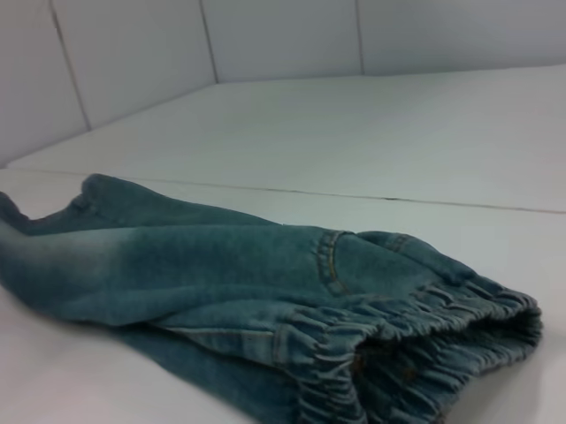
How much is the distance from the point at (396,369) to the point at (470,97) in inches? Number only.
25.8
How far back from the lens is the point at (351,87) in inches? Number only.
40.3
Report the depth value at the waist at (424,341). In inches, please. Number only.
10.5
